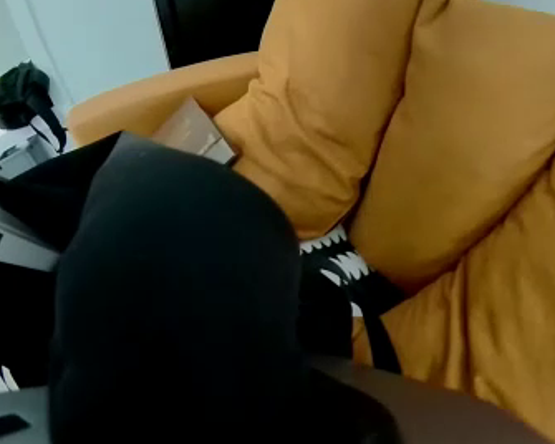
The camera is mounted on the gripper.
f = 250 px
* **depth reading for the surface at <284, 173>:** 0.354 m
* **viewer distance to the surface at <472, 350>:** 0.161 m
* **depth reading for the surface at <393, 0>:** 0.219 m
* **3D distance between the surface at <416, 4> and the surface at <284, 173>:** 0.269 m
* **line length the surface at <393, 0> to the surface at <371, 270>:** 0.338 m
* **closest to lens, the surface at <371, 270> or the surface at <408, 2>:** the surface at <408, 2>
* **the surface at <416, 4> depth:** 0.204 m
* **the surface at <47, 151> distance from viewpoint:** 1.015 m
